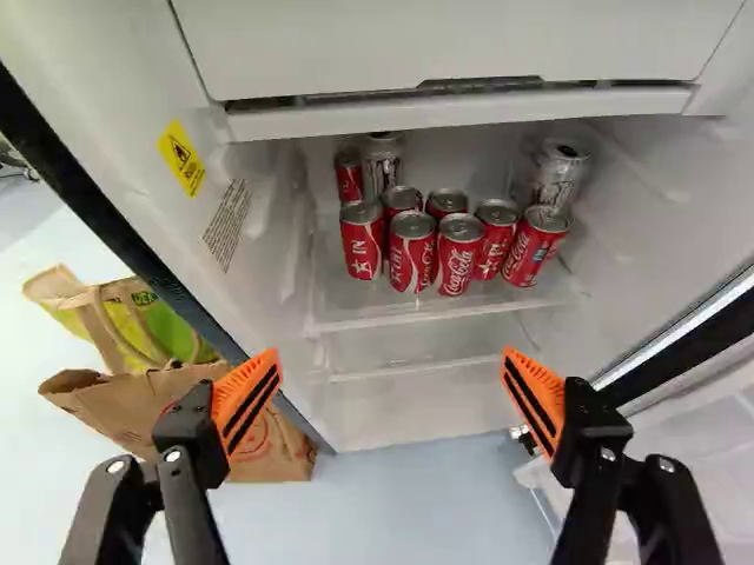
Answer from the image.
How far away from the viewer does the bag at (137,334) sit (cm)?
64.4cm
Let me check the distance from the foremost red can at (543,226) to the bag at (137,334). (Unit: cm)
84.8cm
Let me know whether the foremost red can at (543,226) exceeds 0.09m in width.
Nope
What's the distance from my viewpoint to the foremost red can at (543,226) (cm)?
33.4cm
